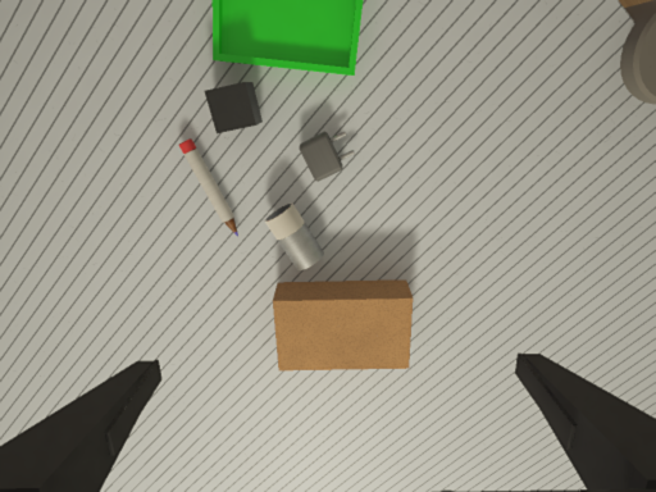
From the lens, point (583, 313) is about 18 in away.
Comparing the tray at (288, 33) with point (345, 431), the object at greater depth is point (345, 431).
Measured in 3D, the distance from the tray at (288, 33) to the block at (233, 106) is 3 in.
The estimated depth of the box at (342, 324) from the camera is 17 in.
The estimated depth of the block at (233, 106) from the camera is 14 in.
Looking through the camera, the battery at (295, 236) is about 16 in away.
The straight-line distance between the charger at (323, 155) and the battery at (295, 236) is 3 in.
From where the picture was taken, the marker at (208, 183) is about 16 in away.
